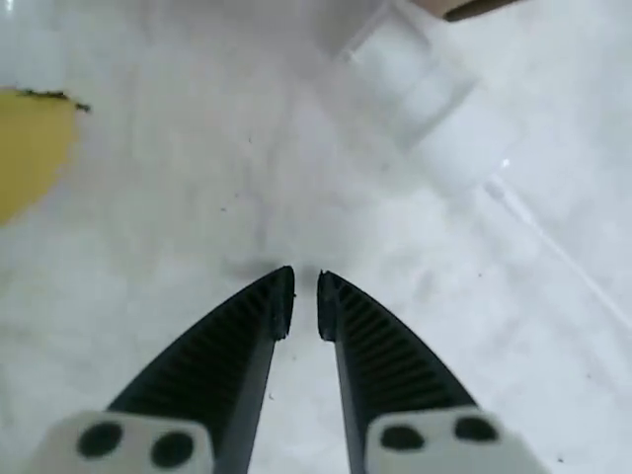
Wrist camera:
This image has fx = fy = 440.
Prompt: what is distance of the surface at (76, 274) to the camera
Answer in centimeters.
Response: 13.5 cm

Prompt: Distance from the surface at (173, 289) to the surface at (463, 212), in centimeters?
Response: 9.1 cm

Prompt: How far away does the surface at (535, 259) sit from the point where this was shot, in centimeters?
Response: 13.7 cm

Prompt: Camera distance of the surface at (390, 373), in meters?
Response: 0.095 m

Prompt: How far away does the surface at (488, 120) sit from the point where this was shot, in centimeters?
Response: 11.9 cm

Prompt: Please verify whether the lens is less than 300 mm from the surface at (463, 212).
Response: yes

